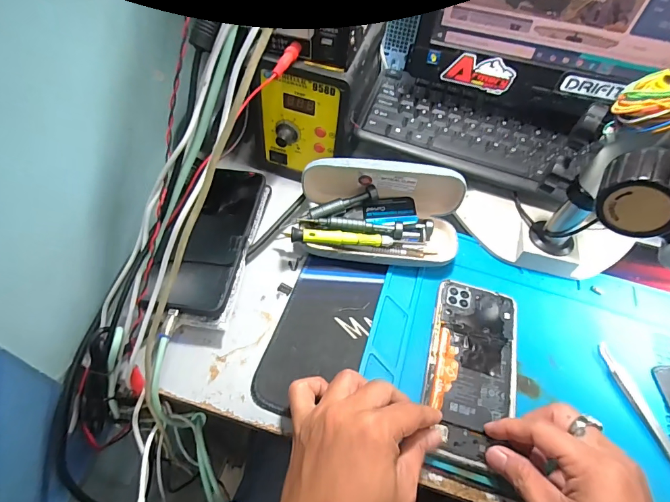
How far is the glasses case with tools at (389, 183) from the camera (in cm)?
38.9
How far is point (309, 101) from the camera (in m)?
0.385
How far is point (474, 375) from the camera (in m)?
0.334
